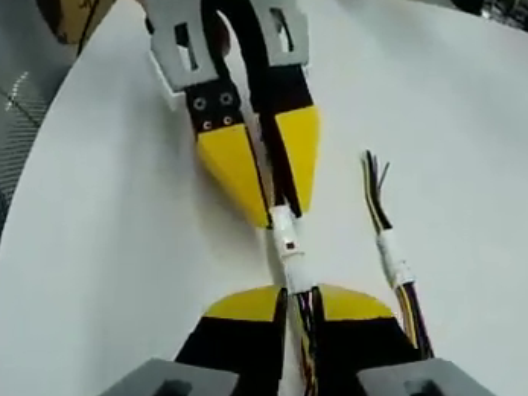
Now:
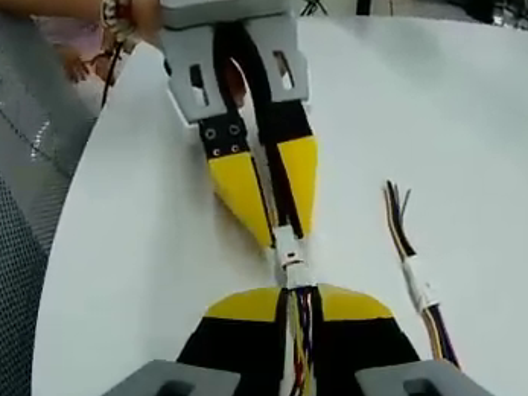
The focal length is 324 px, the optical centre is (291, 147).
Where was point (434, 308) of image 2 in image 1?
[409, 286]
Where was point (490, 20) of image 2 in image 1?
[479, 14]
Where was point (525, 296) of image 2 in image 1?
[501, 288]
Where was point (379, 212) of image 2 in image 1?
[357, 182]
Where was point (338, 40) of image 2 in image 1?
[329, 11]
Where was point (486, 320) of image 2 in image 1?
[462, 308]
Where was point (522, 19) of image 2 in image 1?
[510, 17]
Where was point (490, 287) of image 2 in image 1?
[468, 275]
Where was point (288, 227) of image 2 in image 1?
moved
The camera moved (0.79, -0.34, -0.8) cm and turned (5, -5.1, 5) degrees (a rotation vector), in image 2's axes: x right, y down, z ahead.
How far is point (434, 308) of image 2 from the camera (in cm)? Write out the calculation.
In image 1: (409, 286)
Lens distortion: too large to triangulate
Depth: about 14.2 cm
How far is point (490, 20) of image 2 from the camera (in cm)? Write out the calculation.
In image 1: (479, 14)
Lens distortion: too large to triangulate
Depth: about 361.6 cm
